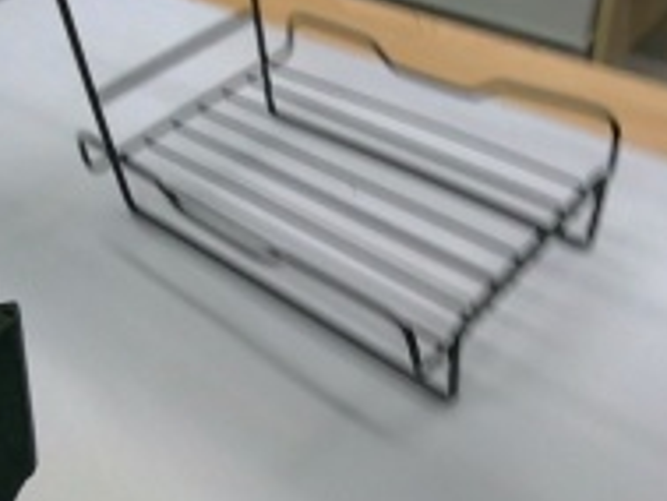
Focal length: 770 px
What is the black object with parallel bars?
A wire rack
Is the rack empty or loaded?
The rack is empty.
Tell me the distance from the camera to the rack at x=358, y=199.
38.6 cm
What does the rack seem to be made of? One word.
Metal
